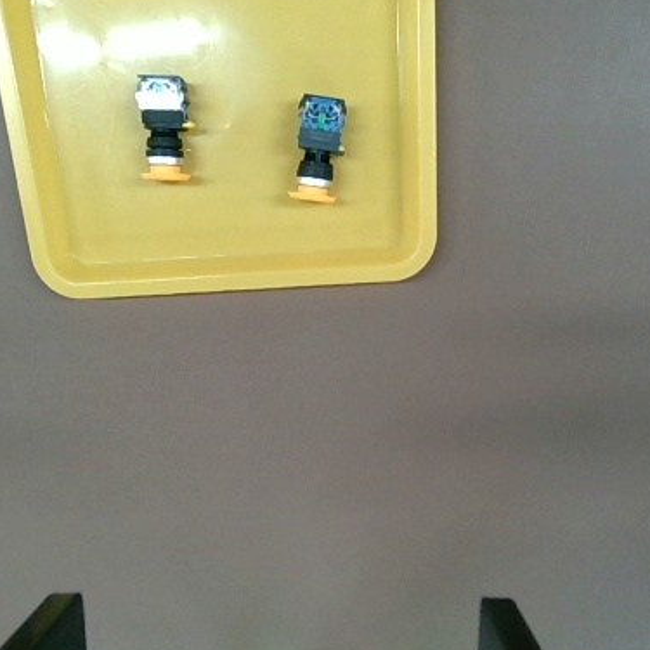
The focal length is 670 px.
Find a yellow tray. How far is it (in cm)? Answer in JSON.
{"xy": [262, 28], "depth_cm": 52.6}
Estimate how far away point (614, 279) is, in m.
0.587
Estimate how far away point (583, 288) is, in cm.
58.9
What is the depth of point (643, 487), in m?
0.648
